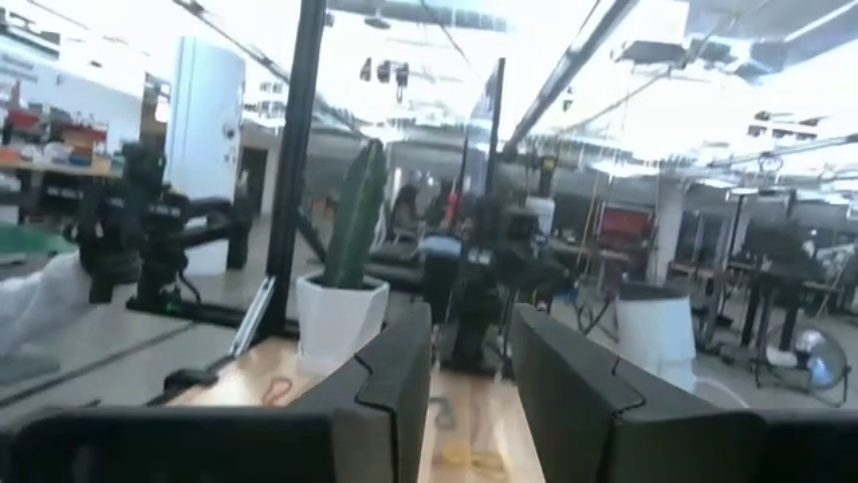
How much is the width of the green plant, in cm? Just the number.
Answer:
6.2
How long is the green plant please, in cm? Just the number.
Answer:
23.1
